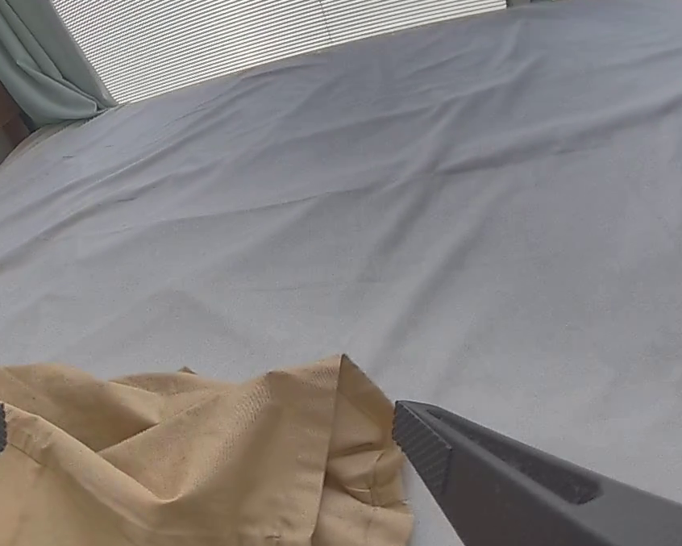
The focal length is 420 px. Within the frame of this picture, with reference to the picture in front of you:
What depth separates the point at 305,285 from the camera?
1.335 feet

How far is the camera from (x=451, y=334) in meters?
0.342

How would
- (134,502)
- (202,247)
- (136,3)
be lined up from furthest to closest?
1. (136,3)
2. (202,247)
3. (134,502)

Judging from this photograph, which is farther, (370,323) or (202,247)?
(202,247)

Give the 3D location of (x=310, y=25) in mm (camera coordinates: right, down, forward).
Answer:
(-51, -695, 1074)

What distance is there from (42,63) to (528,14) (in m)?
1.333

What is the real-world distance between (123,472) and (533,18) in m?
1.078

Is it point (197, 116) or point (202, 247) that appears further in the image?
point (197, 116)

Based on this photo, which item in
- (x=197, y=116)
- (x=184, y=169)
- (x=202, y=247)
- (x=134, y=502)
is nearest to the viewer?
(x=134, y=502)

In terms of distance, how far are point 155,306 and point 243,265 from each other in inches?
4.18

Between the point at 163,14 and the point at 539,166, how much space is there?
108.5 centimetres

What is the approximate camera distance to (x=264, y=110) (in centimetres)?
76.2

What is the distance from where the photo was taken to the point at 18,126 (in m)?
1.063

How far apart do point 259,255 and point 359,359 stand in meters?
0.175

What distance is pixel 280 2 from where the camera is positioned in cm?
101.6

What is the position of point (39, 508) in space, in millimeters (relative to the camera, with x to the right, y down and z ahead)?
(-164, 152, 193)

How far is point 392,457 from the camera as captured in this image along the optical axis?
0.852 ft

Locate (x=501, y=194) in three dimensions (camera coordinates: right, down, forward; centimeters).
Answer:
(17.2, -7.7, 44.9)

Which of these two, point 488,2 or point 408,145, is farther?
point 488,2

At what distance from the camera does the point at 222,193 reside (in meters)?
0.559

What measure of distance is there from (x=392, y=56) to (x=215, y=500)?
87.5 centimetres

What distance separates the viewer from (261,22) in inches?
41.33

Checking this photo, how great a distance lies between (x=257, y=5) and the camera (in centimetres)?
101.4
